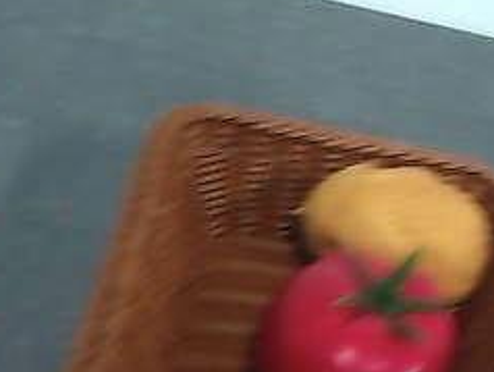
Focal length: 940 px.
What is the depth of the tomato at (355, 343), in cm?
38.0
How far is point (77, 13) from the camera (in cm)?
63.1
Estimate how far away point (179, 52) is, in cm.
63.0
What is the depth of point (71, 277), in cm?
44.1
